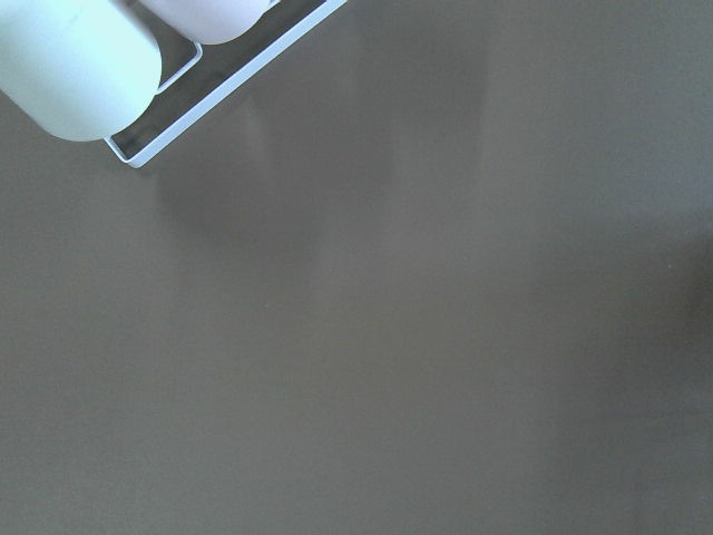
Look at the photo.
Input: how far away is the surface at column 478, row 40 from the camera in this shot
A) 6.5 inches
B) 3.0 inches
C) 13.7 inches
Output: C)
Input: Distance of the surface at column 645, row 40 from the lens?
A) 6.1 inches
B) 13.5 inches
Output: B)
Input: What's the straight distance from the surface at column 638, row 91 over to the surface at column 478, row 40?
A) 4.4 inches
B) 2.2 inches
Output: A)
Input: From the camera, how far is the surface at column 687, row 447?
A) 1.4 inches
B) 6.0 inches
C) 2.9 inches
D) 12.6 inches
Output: D)
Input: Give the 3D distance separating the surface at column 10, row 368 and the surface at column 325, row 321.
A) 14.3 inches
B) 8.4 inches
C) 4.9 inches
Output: B)
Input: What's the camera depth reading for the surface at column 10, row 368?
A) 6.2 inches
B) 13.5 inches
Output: B)
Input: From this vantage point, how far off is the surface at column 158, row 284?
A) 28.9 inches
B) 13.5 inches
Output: B)
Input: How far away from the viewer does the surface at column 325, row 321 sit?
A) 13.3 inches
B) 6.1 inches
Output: A)
